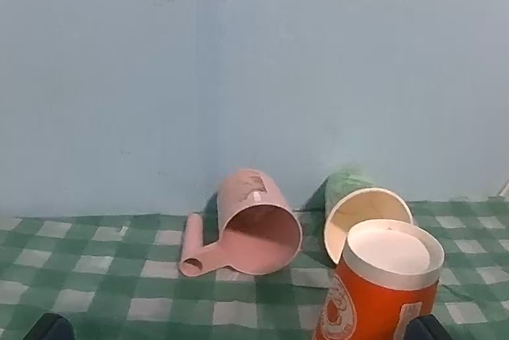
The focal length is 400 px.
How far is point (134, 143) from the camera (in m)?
0.427
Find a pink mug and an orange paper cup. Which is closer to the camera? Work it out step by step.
Pink mug: at (258, 229), depth: about 39.2 cm
Orange paper cup: at (387, 273), depth: about 18.8 cm
Depths: 18.8 < 39.2
Answer: orange paper cup
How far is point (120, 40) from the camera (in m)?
0.378
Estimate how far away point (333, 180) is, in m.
0.427
